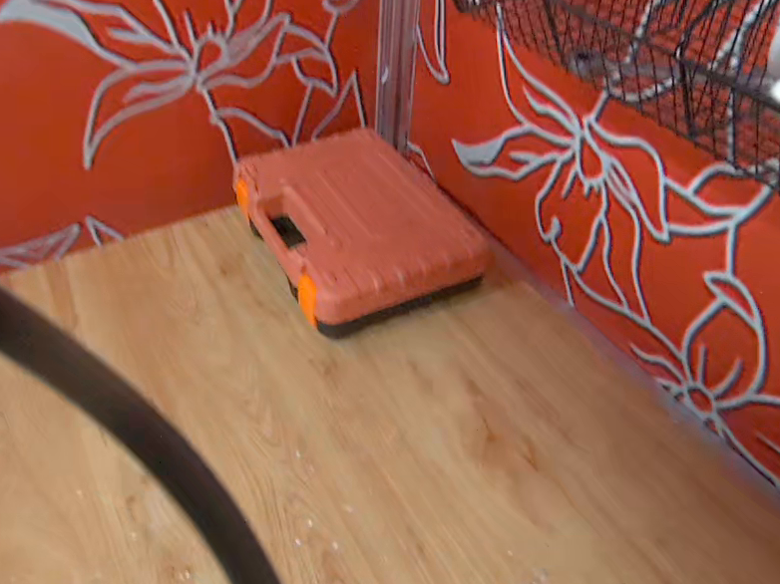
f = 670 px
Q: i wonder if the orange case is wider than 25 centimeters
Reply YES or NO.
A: NO
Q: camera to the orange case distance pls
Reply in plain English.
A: 67.0 centimeters from the camera.
